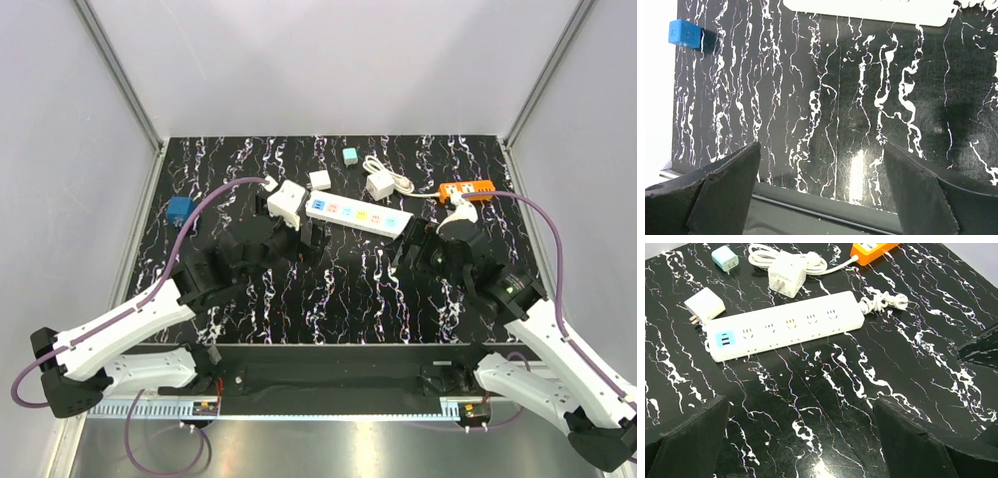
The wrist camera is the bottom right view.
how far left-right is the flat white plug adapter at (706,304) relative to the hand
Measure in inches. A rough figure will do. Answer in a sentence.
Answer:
The TCP must translate sideways to align with the flat white plug adapter at (706,304), by 8 inches left.
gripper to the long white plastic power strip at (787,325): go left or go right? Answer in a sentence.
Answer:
Horizontally, the long white plastic power strip at (787,325) is offset from the gripper to the left.
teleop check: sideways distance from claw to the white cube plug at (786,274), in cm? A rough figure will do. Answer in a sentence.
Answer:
The off-center distance of the white cube plug at (786,274) from the gripper centerline is 4 centimetres left.
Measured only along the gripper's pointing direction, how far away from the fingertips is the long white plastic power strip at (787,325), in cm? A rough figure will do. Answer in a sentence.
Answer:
The fingertips would draw even with the long white plastic power strip at (787,325) after a forward move of 30 centimetres.
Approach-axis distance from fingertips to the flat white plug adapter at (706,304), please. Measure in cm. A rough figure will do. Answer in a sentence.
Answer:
The forward offset of the flat white plug adapter at (706,304) from the gripper's fingertips along the gripper's pointing direction is 34 centimetres.
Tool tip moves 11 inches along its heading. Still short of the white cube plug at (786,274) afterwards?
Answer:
Yes.
